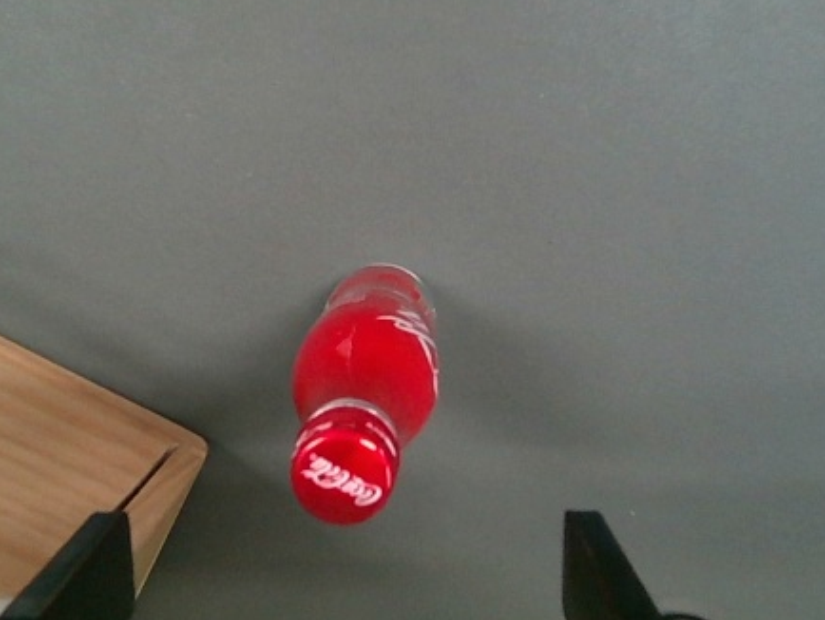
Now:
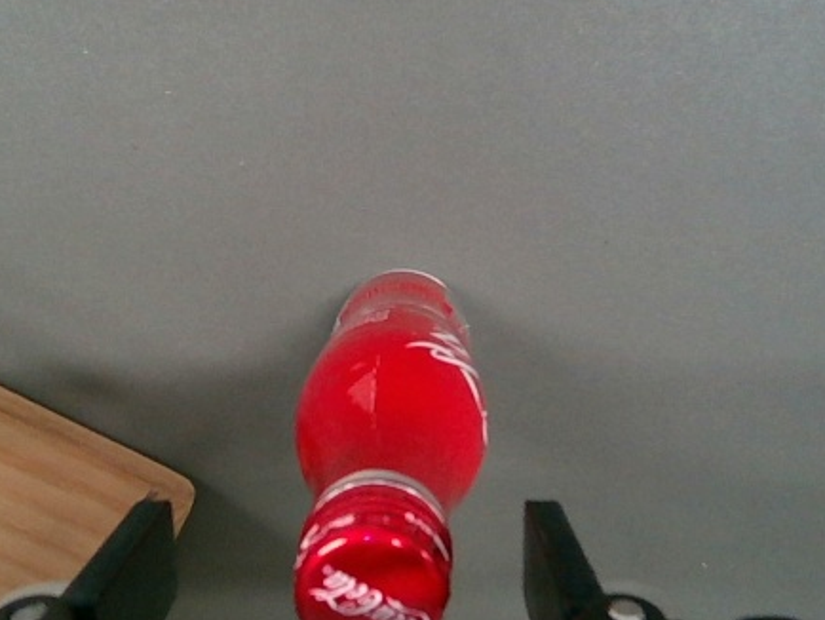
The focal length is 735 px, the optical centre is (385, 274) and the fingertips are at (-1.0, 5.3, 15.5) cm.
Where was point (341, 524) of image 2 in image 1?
[322, 428]
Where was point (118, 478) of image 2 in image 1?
[146, 433]
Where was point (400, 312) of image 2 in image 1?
[374, 295]
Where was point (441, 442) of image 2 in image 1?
[400, 388]
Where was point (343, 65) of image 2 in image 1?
[334, 94]
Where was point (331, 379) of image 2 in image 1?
[319, 344]
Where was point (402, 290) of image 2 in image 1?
[379, 279]
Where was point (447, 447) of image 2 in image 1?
[404, 393]
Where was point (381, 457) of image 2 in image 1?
[353, 392]
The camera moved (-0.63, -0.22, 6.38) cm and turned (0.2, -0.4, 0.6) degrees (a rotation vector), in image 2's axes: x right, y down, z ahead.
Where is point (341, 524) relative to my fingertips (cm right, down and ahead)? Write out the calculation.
In image 1: (322, 428)
Lens distortion: small
With the camera's turn undone = (322, 428) rotated by (-0.2, 0.4, -0.6) degrees = (329, 431)
Shift in y = 431 - 524 = -93 px
Pixels from centre = 431 - 274 = 157 px
Depth = (focal length * move down - pixels from centre * move ahead) / shift = (735 * (-0.22) - 157 * 6.38) / (-93) = (-161.7 - 1001.66) / (-93) = -1163.36 / (-93) = 12.5 cm
Right of the camera = (x - centre x) * depth / focal length = (341 - 385) * 12.5 / 735 = -0.7 cm
Down from the camera = (y - centre y) * depth / focal length = (524 - 274) * 12.5 / 735 = 4.3 cm
Offset = (right, down, depth) - fingertips = (-0.7, 4.3, 12.5) - (-1.0, 5.3, 15.5) = (0.3, -1.0, -3.0) cm
Between the fingers? maybe
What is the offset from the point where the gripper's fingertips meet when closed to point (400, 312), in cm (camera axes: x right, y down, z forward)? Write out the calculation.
In image 1: (374, 295)
Lens distortion: small, but the parallax is too slight for a reliable depth
Depth ~ 22.7 cm
Right of the camera = (x - centre x) * depth / focal length = (400 - 385) * 22.7 / 735 = 0.5 cm
Down from the camera = (y - centre y) * depth / focal length = (312 - 274) * 22.7 / 735 = 1.2 cm
Offset = (right, down, depth) - fingertips = (0.5, 1.2, 22.7) - (-1.0, 5.3, 15.5) = (1.5, -4.1, 7.2) cm
Between the fingers? no
